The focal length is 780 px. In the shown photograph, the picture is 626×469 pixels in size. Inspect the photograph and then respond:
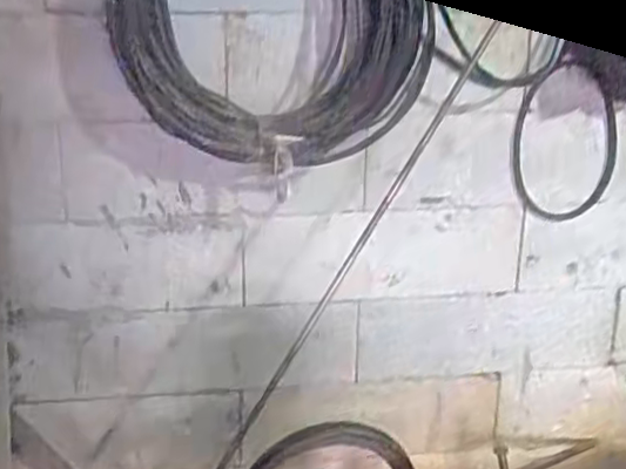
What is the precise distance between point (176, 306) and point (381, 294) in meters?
0.41

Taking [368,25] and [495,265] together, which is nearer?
[368,25]

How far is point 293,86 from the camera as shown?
142.3 cm

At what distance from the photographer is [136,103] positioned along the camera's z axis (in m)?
1.28

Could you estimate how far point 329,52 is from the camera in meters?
1.39

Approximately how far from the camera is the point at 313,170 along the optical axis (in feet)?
4.52

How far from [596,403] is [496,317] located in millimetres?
354

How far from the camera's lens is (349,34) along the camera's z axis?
4.361 ft

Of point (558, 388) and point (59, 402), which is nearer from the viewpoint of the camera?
point (59, 402)

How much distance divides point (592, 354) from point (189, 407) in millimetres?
881

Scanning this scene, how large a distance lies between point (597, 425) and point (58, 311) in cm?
122.4

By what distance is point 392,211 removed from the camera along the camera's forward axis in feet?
5.04

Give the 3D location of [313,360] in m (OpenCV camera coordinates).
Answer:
(0.000, 0.259, 1.601)

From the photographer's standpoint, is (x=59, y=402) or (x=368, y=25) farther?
(x=59, y=402)

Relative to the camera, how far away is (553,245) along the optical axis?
1.65 meters

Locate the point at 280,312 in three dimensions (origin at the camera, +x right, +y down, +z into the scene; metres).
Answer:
(-0.065, 0.154, 1.540)

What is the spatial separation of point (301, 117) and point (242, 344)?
0.50m

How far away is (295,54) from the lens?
137.1 cm

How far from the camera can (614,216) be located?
1.67 m

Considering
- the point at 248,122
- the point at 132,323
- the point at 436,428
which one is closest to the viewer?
the point at 248,122

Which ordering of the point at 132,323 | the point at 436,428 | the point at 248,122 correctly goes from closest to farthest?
the point at 248,122 → the point at 132,323 → the point at 436,428

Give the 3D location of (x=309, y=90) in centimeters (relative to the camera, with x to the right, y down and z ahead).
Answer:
(-0.7, -26.9, 146.3)

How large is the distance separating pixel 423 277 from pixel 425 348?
0.16 metres
